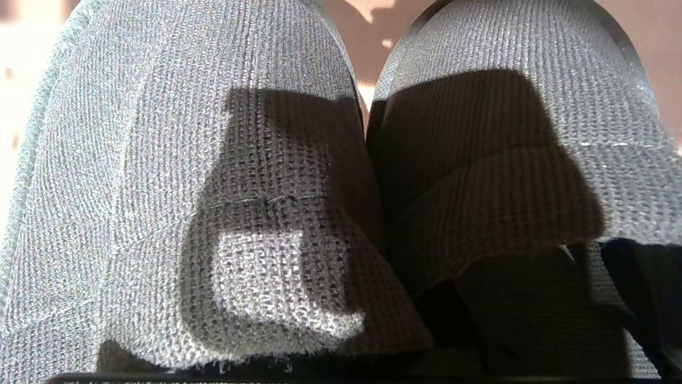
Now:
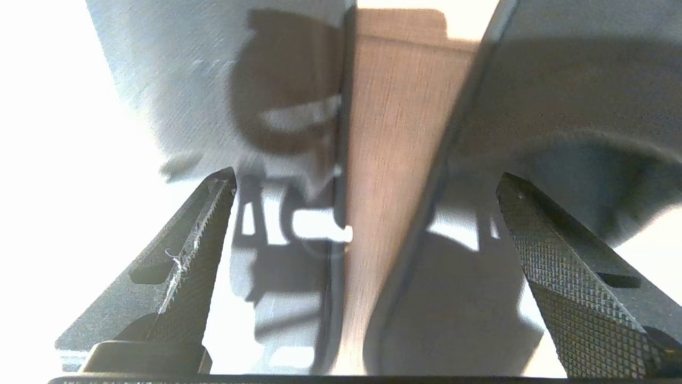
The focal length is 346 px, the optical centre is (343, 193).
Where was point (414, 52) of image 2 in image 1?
[398, 19]
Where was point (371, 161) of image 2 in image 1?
[378, 72]
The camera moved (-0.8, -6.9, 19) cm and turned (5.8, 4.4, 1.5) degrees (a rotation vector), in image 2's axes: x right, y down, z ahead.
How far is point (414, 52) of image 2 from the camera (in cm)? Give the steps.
In image 1: (398, 19)
Lens distortion: small
Corrected for the turn = (398, 19) rotated by (-5.8, -4.4, -1.5) degrees = (365, 61)
Shift in x = 365 − 414 = -49 px
Pixels from centre = 365 − 343 = 22 px
Depth = (focal length × move right − pixels from centre × move ahead) ÷ shift = (346 × (-0.8) − 22 × 19) ÷ (-49) = (-276.8 − 418) ÷ (-49) = -694.8 ÷ (-49) = 14.2 cm
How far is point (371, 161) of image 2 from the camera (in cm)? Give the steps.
In image 1: (378, 72)
Lens distortion: small
Corrected for the turn = (378, 72) rotated by (-5.8, -4.4, -1.5) degrees = (348, 110)
Shift in y = 110 − 161 = -51 px
Pixels from centre = 110 − 193 = -83 px
Depth = (focal length × move down − pixels from centre × move ahead) ÷ shift = (346 × (-6.9) − (-83) × 19) ÷ (-51) = (-2387.4 − (-1577)) ÷ (-51) = -810.4 ÷ (-51) = 15.9 cm
